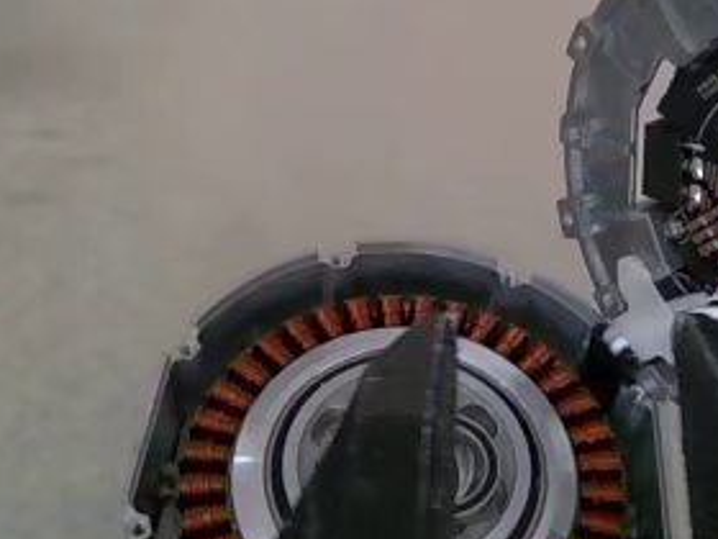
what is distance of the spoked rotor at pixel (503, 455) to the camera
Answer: Estimated at 164 mm.
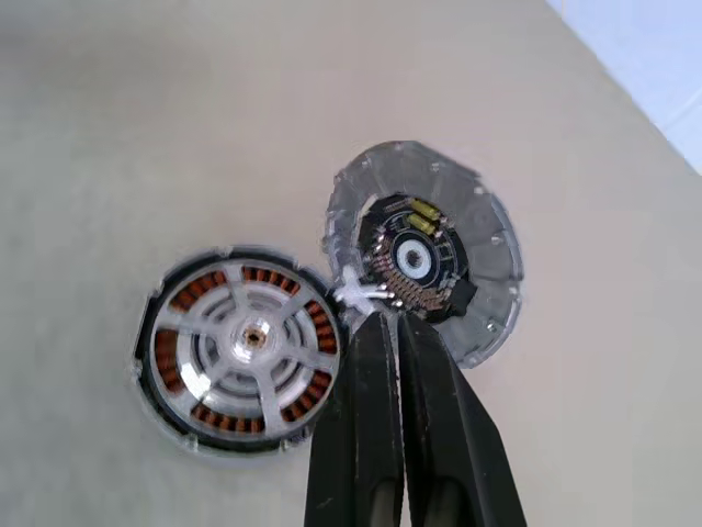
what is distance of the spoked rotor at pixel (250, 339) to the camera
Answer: Estimated at 166 mm.
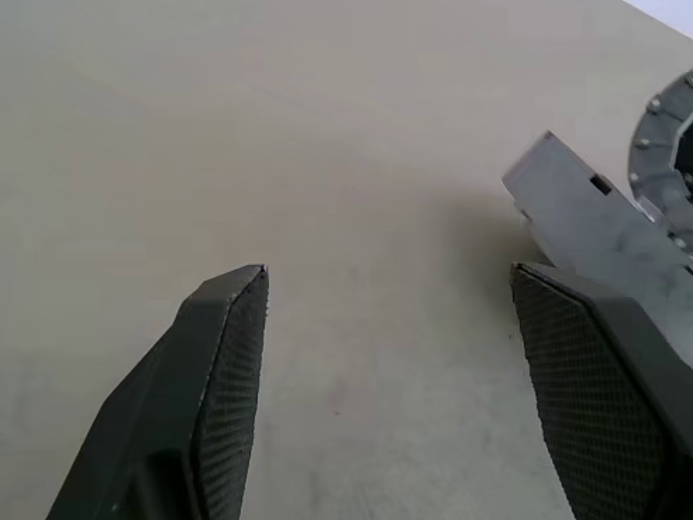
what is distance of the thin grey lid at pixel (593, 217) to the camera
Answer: Estimated at 191 mm.
